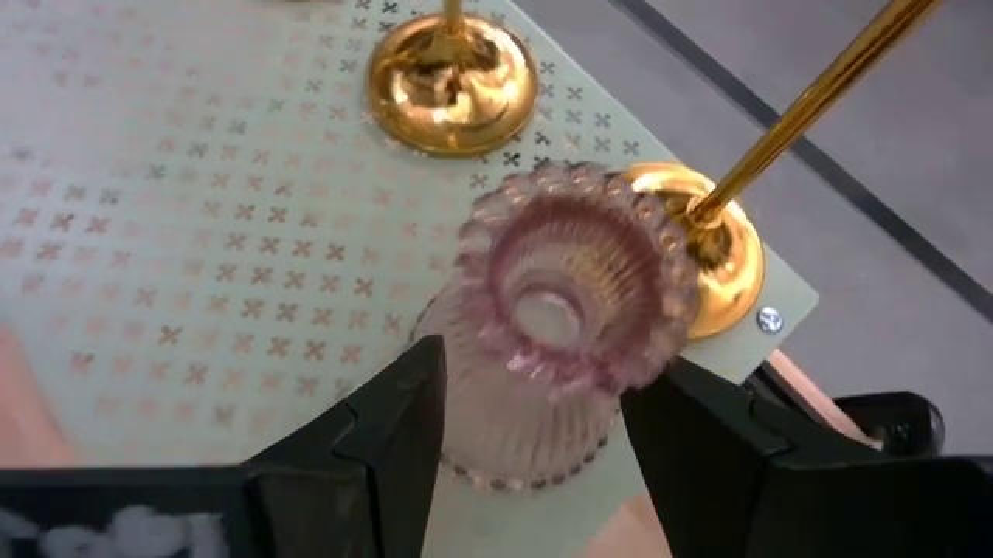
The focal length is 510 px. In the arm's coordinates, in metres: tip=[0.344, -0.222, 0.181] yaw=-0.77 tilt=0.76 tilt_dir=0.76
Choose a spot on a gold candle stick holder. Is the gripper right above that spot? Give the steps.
Gold candle stick holder: pixel (453, 75)
Where the gripper would land: (521, 402)
Offset right in the picture ≈ -0.023 m
Offset up in the picture ≈ 0.110 m
Picture right, in the arm's axes = (cos(yaw), sin(yaw)) = (cos(-0.77), sin(-0.77)) = (0.718, -0.696)
Picture up, in the arm's axes = (-sin(yaw), cos(yaw)) = (0.696, 0.718)
Move = offset right · picture right + offset up · picture up = -0.023 · (0.718, -0.696) + 0.110 · (0.696, 0.718) = (0.060, 0.095) m
New position = tip + move = (0.344, -0.222) + (0.060, 0.095) = (0.404, -0.127) m
Distance to move = √(0.060² + 0.095²) = 0.112 m
Lined up (within 0.02 m)? 0.112 ≥ 0.02, so no
